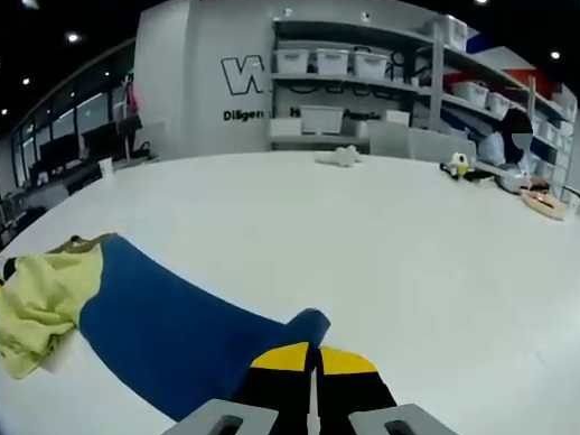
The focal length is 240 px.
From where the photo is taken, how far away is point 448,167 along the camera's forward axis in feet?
2.36

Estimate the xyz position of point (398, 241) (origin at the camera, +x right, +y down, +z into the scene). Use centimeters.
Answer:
(15.4, 3.3, 31.4)

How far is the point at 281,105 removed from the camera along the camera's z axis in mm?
2382

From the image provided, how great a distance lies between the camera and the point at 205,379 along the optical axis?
13.4 cm

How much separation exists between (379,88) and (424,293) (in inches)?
104.50

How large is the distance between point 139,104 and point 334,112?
2.16 m

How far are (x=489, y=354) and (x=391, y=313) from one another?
11.1 centimetres

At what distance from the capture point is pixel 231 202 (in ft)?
1.50

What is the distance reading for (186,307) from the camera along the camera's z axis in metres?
0.20

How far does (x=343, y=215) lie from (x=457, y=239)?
7.84 inches

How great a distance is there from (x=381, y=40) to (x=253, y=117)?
1614 millimetres

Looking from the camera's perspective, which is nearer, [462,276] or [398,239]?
[462,276]

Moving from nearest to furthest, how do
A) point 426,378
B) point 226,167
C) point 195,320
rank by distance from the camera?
point 426,378, point 195,320, point 226,167

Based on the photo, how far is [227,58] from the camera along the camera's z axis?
2157 mm

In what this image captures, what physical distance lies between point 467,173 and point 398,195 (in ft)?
1.20

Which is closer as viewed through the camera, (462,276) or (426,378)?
(426,378)

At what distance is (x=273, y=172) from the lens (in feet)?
2.19

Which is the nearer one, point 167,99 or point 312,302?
point 312,302

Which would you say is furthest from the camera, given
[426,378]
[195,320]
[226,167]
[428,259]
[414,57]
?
[414,57]

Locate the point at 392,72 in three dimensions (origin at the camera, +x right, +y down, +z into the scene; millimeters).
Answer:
(1116, -1697, 2165)

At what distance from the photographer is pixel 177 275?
25.3cm

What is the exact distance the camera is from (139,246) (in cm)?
31.3

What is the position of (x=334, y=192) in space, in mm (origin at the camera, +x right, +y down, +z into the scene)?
(94, -54, 500)
